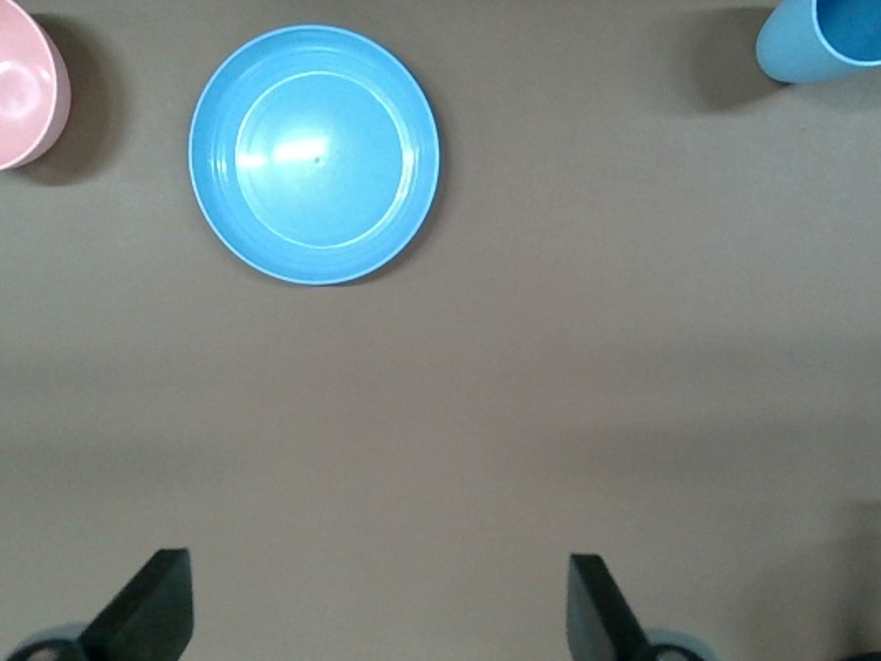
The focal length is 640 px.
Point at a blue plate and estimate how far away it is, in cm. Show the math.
Pixel: (315, 135)
Edge pixels: (223, 64), (405, 246)
Size in the image = √((405 - 223)² + (246 - 64)²) = 257 px
True size ≈ 19.8 cm
Distance from the camera = focal length × true size / size in the image = 640 × 19.8 / 257 = 49.3 cm
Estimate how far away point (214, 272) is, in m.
0.544
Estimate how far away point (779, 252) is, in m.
0.524
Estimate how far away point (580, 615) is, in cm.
13.5
